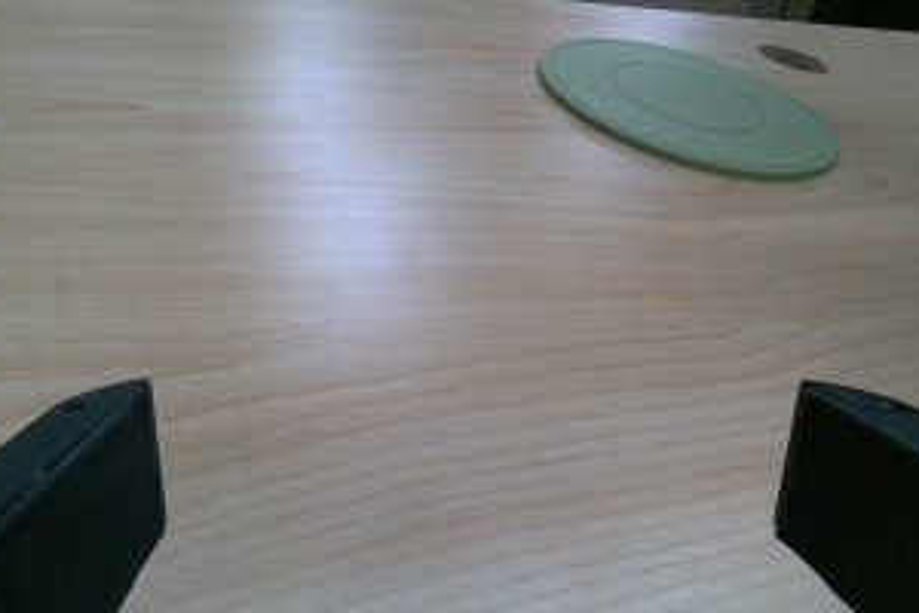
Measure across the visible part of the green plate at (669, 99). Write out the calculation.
Actual span ≈ 15.4 cm
Edge pixels: (544, 61), (835, 157)
Span in the image = √((835 − 544)² + (157 − 61)²) = 306 px
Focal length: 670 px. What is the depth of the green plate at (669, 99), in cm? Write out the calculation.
Distance from the camera = focal length × actual span / span in the image = 670 × 15.4 / 306 = 33.7 cm
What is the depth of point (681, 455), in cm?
17.3
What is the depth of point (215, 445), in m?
0.153
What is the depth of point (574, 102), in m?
0.321
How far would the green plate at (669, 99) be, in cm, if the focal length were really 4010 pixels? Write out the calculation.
Distance from the camera = focal length × actual span / span in the image = 4010 × 15.4 / 306 = 201.8 cm
